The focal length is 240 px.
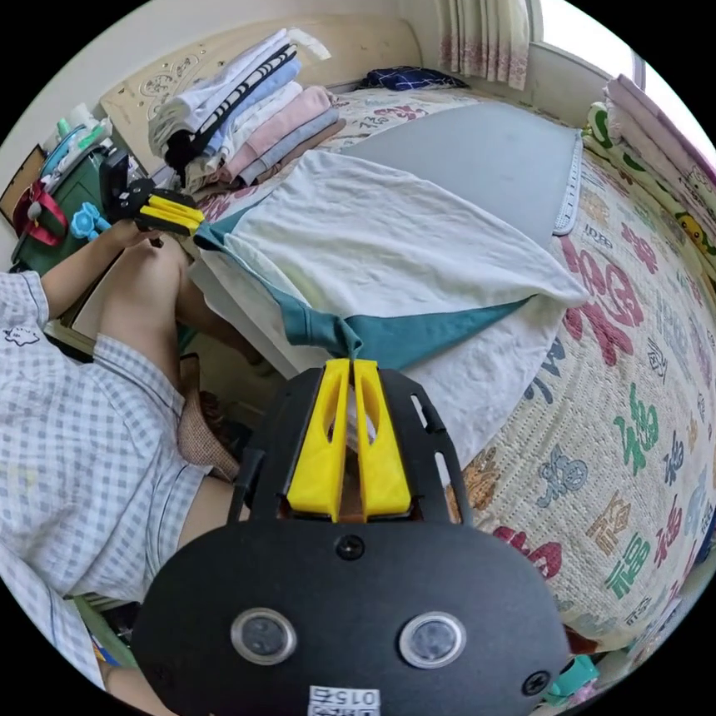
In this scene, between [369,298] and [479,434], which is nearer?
[479,434]

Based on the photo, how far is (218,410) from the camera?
507 mm

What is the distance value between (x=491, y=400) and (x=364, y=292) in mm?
186

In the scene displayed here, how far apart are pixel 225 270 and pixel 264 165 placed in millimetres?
378

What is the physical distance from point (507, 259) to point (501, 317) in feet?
0.304

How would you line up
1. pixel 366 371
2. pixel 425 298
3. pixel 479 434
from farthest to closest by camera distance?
pixel 425 298 → pixel 479 434 → pixel 366 371

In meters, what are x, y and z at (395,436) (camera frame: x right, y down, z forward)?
(0.013, 0.027, 0.077)

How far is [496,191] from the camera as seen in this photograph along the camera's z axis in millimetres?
322

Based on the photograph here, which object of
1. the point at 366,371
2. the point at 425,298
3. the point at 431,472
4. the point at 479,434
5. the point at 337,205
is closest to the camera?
the point at 431,472

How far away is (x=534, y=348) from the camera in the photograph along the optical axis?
0.238 meters

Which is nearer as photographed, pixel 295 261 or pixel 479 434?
pixel 479 434

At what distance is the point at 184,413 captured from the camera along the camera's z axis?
16.97 inches

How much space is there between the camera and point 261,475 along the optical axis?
0.063 meters

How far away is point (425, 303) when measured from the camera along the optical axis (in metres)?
0.256

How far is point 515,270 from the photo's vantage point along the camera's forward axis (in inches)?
10.17

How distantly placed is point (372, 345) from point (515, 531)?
0.876ft

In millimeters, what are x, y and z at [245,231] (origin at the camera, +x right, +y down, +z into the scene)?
(-193, -222, 348)

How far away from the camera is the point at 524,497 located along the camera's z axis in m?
0.194

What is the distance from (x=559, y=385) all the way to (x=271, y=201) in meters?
0.537

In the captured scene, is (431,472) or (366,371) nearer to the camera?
(431,472)

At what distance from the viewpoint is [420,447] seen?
0.073 metres

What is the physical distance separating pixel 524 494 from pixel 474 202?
1.369 ft

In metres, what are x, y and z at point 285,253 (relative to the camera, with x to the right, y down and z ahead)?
(-0.103, -0.150, 0.309)
